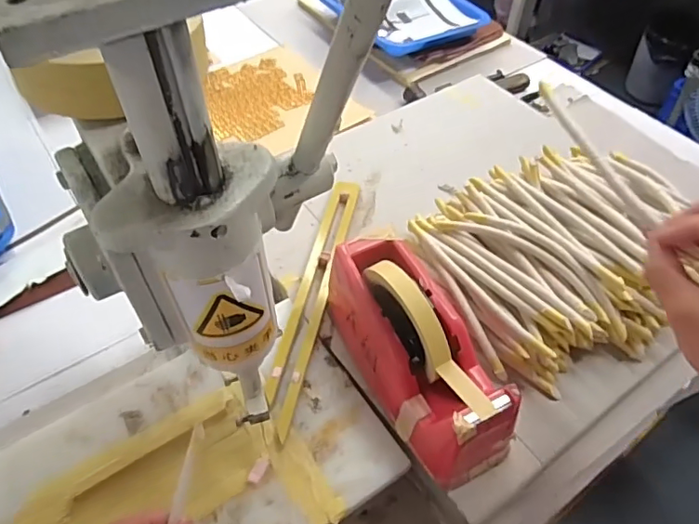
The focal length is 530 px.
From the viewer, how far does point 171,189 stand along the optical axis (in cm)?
22.9

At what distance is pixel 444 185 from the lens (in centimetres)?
63.0

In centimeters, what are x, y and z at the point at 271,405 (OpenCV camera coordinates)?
(-6.7, 12.3, 45.2)

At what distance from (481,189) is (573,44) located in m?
1.896

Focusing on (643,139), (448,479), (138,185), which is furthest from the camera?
(643,139)

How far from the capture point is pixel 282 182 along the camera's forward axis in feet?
1.078

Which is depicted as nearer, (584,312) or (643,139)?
(584,312)

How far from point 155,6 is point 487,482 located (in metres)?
0.400

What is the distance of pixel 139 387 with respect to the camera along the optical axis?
0.473 m

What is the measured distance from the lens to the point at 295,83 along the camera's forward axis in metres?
0.845

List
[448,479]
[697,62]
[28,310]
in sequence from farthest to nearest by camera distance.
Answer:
1. [697,62]
2. [28,310]
3. [448,479]

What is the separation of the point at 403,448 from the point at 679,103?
151.0 cm

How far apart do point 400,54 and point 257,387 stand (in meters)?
0.644

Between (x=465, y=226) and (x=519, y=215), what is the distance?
53 mm

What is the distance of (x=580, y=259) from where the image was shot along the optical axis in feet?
1.556

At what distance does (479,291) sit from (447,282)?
3.1 centimetres

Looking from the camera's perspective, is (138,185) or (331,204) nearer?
(138,185)

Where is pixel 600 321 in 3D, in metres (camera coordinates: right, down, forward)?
(0.217, 0.052, 0.456)

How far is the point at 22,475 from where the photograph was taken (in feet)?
1.381

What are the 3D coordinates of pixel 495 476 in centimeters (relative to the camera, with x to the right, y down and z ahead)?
(11.8, 17.3, 42.5)

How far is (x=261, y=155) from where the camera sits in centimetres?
26.1

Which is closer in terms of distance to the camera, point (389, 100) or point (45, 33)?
point (45, 33)

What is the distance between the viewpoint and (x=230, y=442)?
0.439 m
